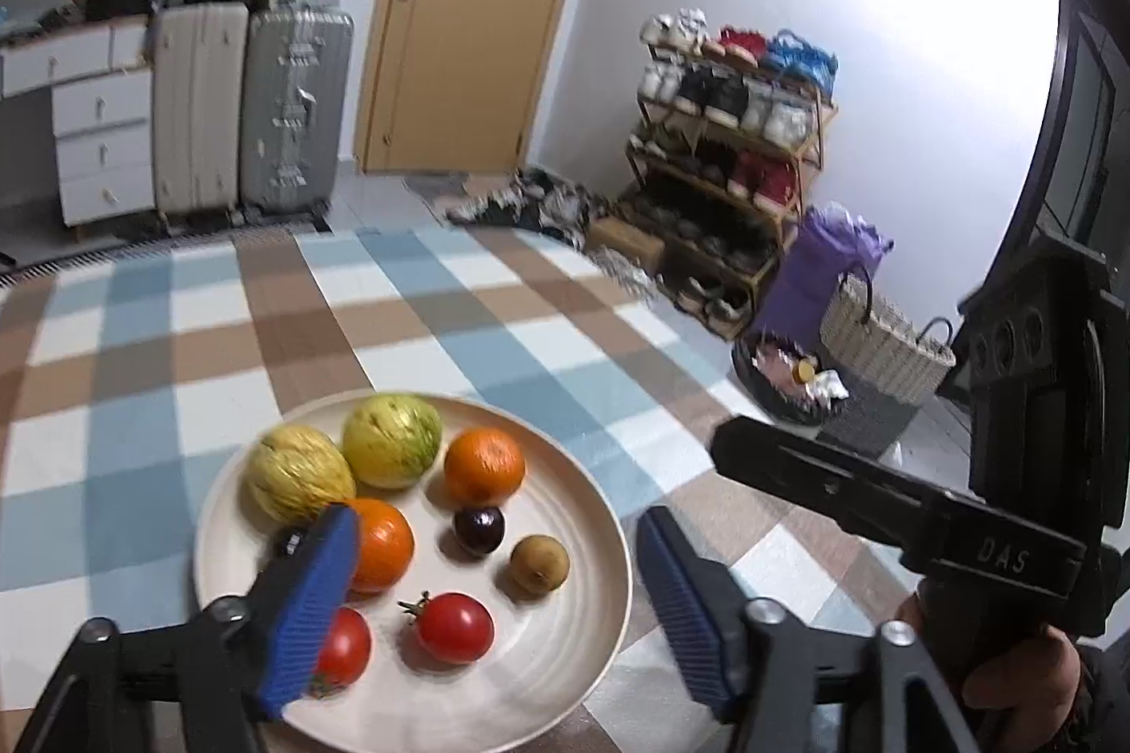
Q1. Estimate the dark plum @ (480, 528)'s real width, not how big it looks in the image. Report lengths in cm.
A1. About 2.4 centimeters

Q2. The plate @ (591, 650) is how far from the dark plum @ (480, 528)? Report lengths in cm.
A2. About 7.7 centimeters

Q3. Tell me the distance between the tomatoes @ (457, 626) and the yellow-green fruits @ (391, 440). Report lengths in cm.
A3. About 9.2 centimeters

